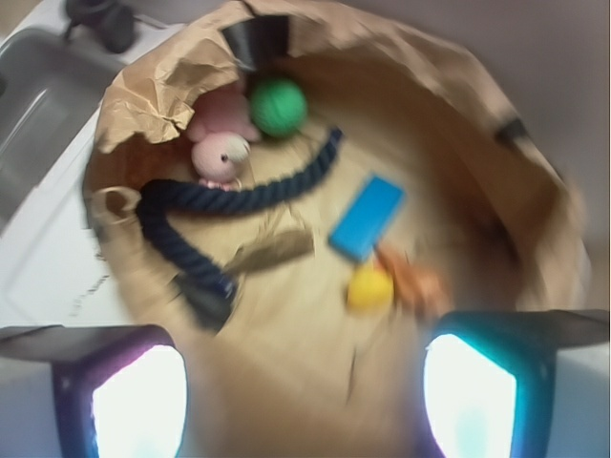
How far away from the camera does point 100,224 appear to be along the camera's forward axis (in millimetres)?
111

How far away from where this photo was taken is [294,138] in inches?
10.42

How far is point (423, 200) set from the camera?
247 mm

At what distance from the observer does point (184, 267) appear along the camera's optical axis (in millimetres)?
209

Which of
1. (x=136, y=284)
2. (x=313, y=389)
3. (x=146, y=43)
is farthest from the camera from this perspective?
(x=146, y=43)

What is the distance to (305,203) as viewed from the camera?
0.813 ft

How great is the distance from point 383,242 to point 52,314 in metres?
0.264

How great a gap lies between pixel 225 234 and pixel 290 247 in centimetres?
5.1

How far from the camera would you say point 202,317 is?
20.7cm

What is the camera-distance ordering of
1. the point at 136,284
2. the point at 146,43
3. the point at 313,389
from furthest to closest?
1. the point at 146,43
2. the point at 313,389
3. the point at 136,284

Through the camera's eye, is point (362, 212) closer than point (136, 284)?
No

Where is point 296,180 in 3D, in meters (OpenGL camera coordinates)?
(0.005, 0.040, -0.242)

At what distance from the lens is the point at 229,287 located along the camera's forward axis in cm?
21.3

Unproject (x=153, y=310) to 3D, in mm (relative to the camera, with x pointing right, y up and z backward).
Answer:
(-49, -28, -112)

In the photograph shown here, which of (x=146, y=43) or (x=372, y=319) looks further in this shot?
(x=146, y=43)

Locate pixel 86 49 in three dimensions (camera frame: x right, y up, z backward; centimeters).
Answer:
(-22.7, 20.5, -32.6)

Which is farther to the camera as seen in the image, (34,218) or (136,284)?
(34,218)

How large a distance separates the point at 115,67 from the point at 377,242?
12.98 inches

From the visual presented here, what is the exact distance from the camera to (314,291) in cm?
22.9

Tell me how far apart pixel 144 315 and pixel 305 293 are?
0.135m

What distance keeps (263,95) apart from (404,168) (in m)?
0.125

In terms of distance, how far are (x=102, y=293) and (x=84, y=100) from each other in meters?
0.250

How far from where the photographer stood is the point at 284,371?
21.3cm
